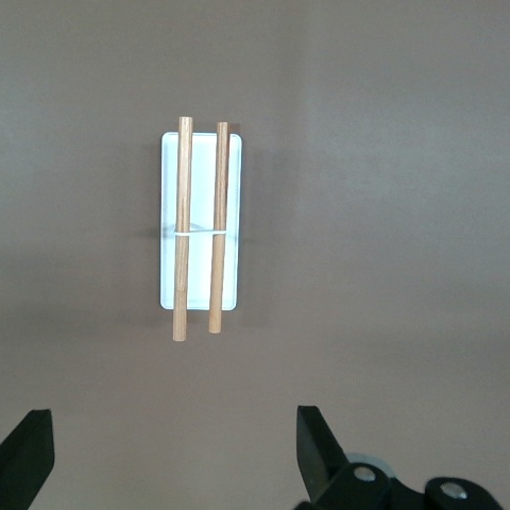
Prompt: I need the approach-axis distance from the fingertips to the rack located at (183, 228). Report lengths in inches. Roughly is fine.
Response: Close to 11 in.

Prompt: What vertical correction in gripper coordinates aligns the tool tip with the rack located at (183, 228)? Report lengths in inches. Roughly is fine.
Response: You'd move 3 in up.

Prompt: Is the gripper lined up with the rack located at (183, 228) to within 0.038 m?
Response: no

